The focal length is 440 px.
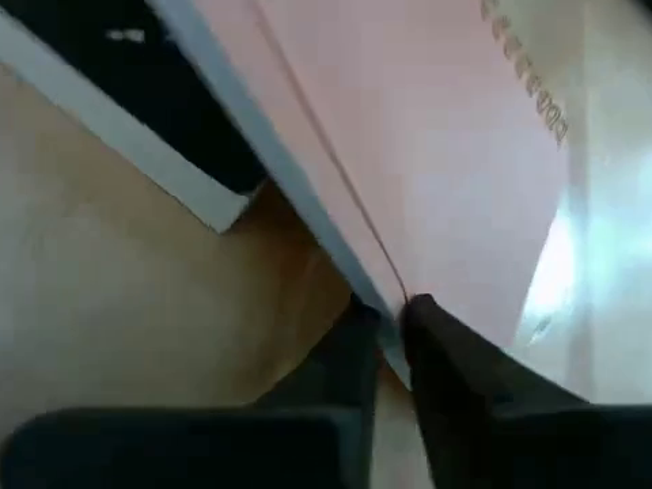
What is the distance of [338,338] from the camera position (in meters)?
0.080

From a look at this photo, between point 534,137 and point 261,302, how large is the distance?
13.7 cm

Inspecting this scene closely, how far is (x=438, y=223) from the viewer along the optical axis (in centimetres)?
13.3

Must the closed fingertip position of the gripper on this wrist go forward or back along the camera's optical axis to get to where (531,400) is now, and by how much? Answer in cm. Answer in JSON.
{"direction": "back", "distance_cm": 5.0}

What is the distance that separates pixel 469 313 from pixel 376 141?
5.9 cm

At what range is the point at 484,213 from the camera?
148 mm

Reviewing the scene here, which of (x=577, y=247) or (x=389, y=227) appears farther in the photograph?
(x=577, y=247)

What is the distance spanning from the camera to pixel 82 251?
0.091m

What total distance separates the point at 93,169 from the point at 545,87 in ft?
0.609

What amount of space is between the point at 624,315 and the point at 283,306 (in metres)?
0.156

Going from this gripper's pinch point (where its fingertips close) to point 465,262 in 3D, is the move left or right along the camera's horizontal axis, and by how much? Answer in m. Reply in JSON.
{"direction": "right", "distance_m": 0.025}

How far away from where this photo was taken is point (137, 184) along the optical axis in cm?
10.0

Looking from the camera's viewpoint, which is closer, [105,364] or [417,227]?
[105,364]

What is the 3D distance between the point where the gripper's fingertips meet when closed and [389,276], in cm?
1.1

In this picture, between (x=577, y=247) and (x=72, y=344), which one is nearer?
(x=72, y=344)

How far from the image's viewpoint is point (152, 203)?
100 mm

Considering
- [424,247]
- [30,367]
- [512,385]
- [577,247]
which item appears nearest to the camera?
[512,385]

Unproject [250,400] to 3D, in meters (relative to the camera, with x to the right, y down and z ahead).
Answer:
(-0.016, 0.034, 0.099)

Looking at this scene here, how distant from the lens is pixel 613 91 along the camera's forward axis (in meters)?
0.230

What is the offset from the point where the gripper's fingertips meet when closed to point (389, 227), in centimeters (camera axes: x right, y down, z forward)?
(-0.2, -2.3, 1.2)

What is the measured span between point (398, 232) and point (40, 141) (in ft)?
0.278

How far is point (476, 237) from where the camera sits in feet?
0.468

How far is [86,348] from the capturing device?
8.7 cm

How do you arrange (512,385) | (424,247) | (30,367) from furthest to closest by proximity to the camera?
(424,247) → (30,367) → (512,385)

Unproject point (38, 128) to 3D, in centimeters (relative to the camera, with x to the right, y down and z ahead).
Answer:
(-5.8, -2.3, 9.3)

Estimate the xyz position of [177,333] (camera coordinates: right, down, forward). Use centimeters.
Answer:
(-3.1, 1.9, 9.6)

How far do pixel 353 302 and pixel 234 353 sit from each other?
2.9 cm
